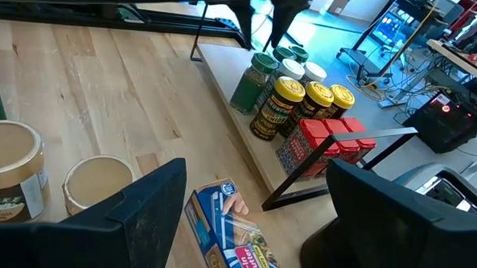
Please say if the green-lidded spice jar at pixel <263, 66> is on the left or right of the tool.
Right!
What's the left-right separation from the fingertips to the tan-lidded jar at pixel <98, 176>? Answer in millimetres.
Estimate: 137 mm to the left.
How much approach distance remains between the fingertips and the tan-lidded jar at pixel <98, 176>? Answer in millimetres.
That'd be 113 mm.
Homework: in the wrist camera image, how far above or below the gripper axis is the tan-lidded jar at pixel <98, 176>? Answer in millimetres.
Move 74 mm down.
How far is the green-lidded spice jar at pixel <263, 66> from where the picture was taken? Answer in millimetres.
Roughly 457 mm.
